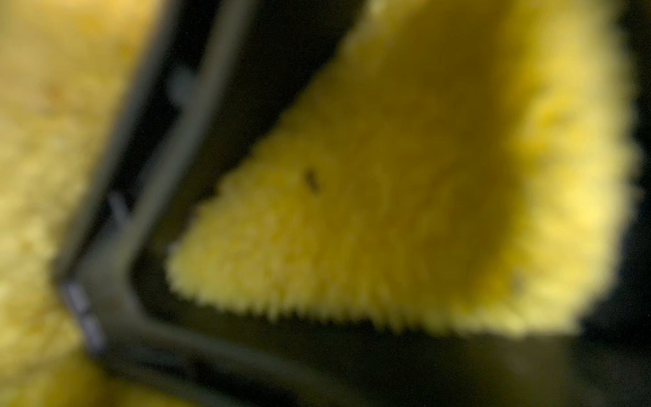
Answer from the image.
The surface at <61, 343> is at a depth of 0.07 meters.
